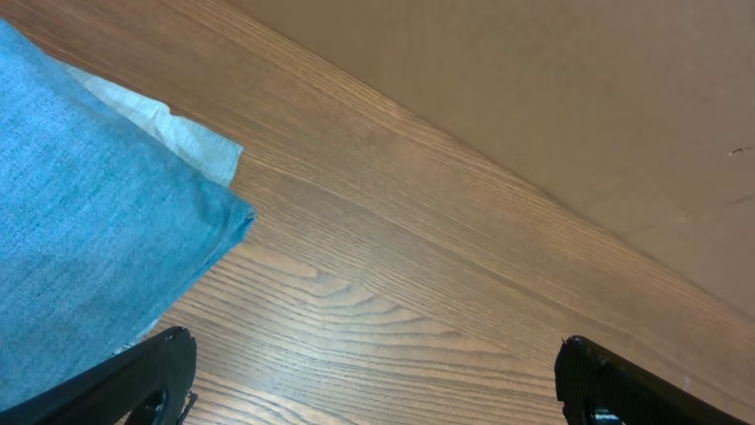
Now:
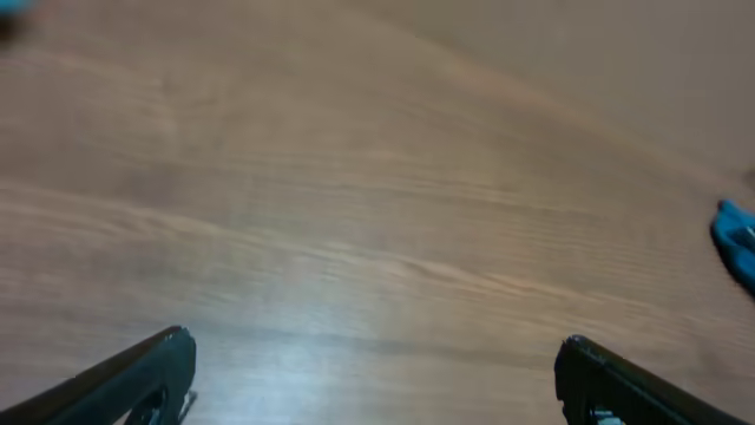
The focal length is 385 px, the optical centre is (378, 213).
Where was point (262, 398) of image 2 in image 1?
out of view
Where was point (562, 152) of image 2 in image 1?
[625, 346]
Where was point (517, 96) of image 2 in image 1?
[601, 276]
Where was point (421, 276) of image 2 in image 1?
out of view
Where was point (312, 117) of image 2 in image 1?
[415, 316]
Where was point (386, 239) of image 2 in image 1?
out of view
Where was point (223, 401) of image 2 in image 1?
out of view
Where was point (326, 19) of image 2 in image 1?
[449, 197]
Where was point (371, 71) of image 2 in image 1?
[474, 258]
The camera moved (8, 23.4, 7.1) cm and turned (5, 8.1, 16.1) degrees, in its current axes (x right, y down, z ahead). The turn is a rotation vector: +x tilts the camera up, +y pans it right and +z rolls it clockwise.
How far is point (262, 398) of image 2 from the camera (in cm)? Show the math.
In image 1: out of view, so can't triangulate
Depth by eye ~ 22.1 cm
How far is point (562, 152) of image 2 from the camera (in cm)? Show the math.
In image 1: (625, 346)
Lens distortion: small
With the camera's turn undone = (625, 346) rotated by (-5, -8.1, -16.1) degrees = (589, 308)
Disparity in y = 308 - 152 = 156 px
Pixels from centre = 308 - 213 = 95 px
Depth = (focal length * move down - pixels from centre * move ahead) / disparity = (385 * 23.4 - 95 * 7.1) / 156 = (9009 - 674.5) / 156 = 8334.5 / 156 = 53.4 cm
